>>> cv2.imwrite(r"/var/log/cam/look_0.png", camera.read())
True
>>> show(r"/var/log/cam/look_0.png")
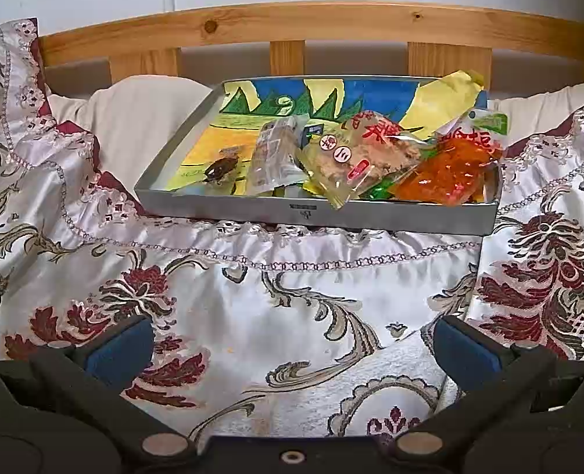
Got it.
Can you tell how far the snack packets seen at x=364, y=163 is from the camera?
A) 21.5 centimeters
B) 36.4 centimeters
B

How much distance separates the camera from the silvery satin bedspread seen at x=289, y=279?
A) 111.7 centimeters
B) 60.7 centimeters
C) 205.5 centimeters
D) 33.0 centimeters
D

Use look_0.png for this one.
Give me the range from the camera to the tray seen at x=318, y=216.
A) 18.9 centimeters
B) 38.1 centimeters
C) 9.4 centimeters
B

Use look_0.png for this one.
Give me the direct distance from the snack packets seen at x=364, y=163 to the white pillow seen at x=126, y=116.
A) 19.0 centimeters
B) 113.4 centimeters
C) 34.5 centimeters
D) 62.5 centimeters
C

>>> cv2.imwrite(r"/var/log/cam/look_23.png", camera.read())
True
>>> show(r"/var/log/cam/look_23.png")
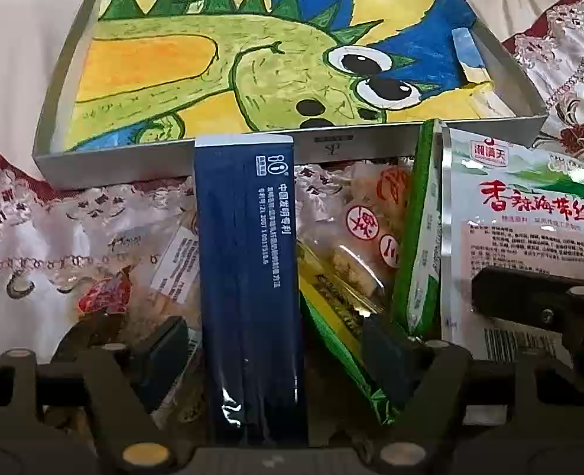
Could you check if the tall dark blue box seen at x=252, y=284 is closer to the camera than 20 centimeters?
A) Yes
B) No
A

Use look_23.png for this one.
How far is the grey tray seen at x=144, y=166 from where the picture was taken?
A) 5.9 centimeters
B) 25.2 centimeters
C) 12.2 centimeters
B

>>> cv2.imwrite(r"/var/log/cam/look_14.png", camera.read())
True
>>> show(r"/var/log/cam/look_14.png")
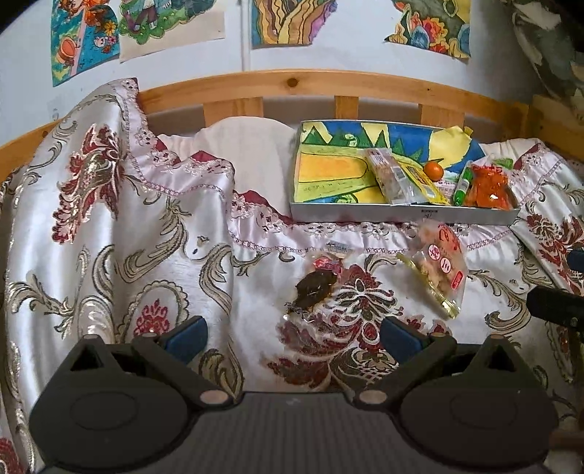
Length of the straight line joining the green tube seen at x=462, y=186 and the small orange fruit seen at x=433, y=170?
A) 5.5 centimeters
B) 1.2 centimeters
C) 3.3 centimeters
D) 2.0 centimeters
A

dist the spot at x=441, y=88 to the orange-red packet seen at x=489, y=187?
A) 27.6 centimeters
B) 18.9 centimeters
A

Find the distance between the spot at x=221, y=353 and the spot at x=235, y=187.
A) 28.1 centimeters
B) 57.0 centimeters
A

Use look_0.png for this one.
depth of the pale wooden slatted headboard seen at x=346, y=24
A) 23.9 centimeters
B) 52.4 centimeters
B

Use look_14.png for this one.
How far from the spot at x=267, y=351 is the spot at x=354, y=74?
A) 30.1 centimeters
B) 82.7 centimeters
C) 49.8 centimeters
C

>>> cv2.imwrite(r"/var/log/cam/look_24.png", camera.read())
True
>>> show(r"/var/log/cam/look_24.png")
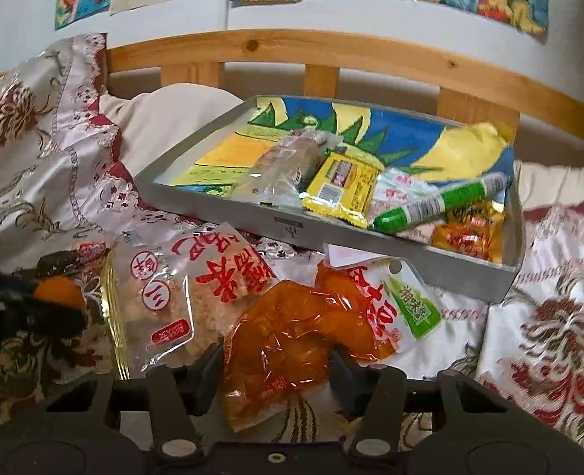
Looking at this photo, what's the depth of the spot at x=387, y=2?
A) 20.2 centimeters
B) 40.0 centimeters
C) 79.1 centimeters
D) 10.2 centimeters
B

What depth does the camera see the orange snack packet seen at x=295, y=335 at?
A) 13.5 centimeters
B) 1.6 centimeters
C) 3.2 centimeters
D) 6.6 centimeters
A

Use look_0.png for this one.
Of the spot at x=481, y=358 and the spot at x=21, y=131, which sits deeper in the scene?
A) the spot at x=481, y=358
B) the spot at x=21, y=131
B

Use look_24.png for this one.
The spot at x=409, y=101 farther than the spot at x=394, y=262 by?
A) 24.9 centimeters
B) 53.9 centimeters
A

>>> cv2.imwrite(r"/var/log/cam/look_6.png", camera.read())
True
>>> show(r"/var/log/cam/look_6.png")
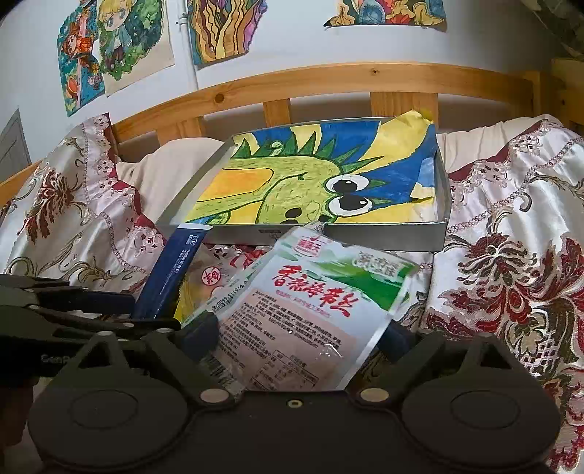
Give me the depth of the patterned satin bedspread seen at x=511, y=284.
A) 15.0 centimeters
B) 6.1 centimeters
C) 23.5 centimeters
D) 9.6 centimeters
A

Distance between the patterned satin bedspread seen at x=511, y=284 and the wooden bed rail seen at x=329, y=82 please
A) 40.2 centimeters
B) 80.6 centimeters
A

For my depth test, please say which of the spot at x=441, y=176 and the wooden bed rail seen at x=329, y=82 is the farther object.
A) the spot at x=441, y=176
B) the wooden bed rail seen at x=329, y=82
B

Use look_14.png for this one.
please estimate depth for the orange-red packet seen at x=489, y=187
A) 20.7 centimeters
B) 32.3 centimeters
B

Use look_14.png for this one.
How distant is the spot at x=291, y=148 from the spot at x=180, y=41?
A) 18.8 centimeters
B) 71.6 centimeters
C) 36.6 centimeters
C

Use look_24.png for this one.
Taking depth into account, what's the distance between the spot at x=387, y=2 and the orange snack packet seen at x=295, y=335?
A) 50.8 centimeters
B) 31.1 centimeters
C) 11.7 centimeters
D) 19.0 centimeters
A

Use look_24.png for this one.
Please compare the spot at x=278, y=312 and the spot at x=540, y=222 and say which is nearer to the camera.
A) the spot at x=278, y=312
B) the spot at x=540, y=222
A

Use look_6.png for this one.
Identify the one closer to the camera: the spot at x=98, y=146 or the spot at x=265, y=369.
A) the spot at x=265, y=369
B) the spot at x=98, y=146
A

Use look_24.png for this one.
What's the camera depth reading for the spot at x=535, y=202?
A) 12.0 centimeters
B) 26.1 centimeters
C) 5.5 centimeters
B

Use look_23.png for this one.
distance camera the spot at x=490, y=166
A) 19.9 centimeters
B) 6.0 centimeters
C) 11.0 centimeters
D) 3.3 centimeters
A

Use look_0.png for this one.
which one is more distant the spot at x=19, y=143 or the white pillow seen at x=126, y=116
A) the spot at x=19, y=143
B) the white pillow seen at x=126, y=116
B

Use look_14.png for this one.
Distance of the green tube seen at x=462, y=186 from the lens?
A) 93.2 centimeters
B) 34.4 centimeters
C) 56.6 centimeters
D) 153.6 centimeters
B

